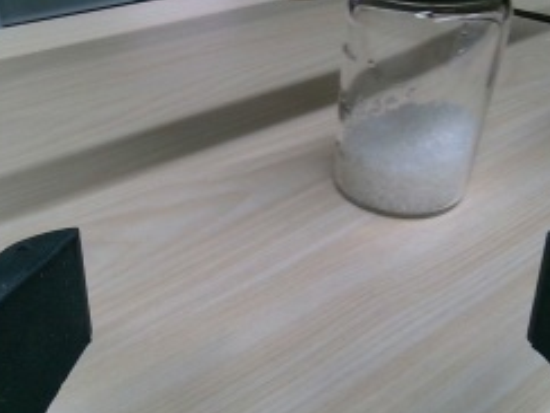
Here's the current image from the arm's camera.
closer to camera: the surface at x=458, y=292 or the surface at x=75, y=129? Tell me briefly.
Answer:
The surface at x=458, y=292, by the look of it.
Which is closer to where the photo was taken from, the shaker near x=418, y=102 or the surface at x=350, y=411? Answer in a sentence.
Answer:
The surface at x=350, y=411 sits closer.
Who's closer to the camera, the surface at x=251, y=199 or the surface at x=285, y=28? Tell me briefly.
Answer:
The surface at x=251, y=199.
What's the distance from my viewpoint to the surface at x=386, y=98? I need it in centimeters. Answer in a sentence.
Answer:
Its depth is about 22.0 centimeters.
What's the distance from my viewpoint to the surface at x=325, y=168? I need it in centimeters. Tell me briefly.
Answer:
27.7 centimeters or so.
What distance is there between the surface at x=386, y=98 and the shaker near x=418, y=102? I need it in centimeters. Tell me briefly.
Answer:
About 1.4 centimeters apart.
